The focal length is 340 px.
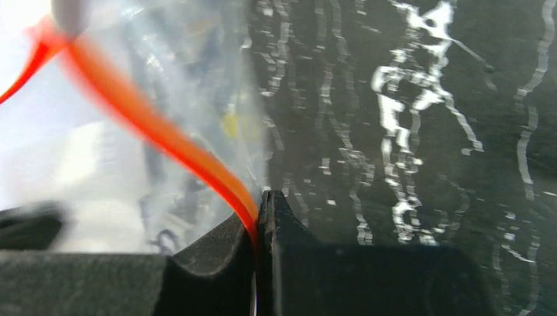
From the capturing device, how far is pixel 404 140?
0.25 metres

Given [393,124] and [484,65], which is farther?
[393,124]

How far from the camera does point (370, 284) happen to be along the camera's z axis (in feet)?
0.10

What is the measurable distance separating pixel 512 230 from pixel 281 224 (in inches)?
7.09

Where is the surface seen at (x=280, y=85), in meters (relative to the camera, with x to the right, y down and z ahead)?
(0.002, -0.073, 0.344)

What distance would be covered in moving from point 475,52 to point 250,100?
239mm

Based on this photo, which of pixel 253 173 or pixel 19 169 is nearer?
pixel 253 173

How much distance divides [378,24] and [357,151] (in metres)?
0.10

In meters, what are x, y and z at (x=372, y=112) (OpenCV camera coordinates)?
(0.074, -0.036, 0.268)

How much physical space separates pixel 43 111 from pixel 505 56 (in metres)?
0.71

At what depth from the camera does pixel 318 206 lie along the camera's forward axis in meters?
0.34

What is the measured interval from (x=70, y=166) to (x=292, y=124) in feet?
1.74

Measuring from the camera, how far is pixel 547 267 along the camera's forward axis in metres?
0.20

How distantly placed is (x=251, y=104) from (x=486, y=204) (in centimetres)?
25.5

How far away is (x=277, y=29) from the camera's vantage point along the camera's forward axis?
332mm

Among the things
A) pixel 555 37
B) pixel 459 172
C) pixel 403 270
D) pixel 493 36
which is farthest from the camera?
pixel 459 172

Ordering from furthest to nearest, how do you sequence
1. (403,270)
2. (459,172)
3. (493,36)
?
(459,172) → (493,36) → (403,270)

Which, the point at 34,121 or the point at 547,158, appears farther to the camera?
the point at 34,121

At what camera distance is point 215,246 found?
3.31 inches

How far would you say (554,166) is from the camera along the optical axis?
0.18 metres

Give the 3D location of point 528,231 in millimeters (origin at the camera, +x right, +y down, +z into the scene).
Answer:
(149, 44, 200)

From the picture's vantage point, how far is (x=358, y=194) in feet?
0.96

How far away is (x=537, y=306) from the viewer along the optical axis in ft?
0.67
